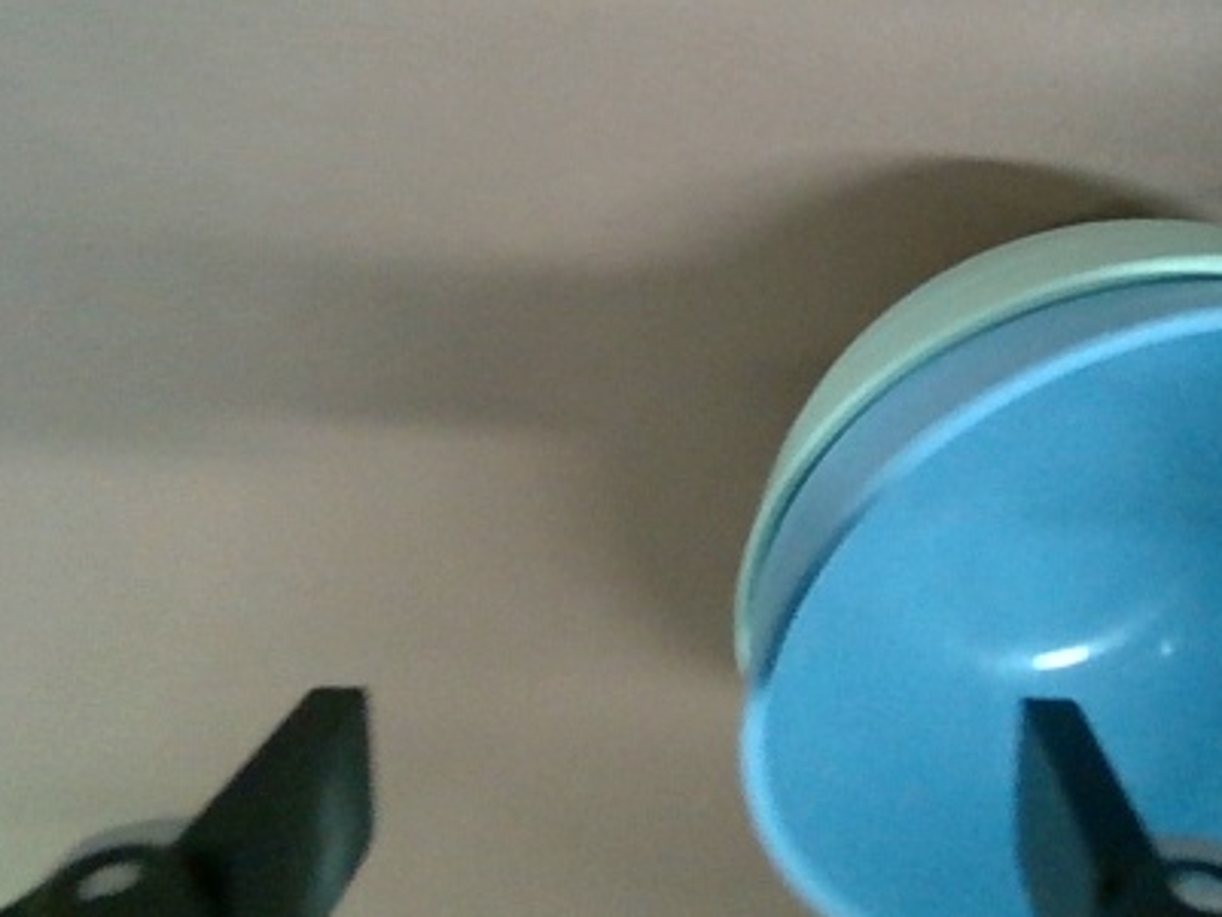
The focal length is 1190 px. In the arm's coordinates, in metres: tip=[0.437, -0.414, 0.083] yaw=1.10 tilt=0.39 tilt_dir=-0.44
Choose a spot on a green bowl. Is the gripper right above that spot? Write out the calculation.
Green bowl: pixel (991, 318)
Spot straight below the gripper: (709, 421)
Offset right in the picture ≈ 0.045 m
Offset up in the picture ≈ 0.050 m
Picture right, in the arm's axes = (cos(yaw), sin(yaw)) = (cos(1.10), sin(1.10)) = (0.454, 0.891)
Picture up, in the arm's axes = (-sin(yaw), cos(yaw)) = (-0.891, 0.454)
Move = offset right · picture right + offset up · picture up = 0.045 · (0.454, 0.891) + 0.050 · (-0.891, 0.454) = (-0.024, 0.063) m
Target = tip + move = (0.437, -0.414) + (-0.024, 0.063) = (0.413, -0.351) m
Length of the move = √((-0.024)² + 0.063²) = 0.067 m
Lined up (within 0.02 m)? 0.067 ≥ 0.02, so no
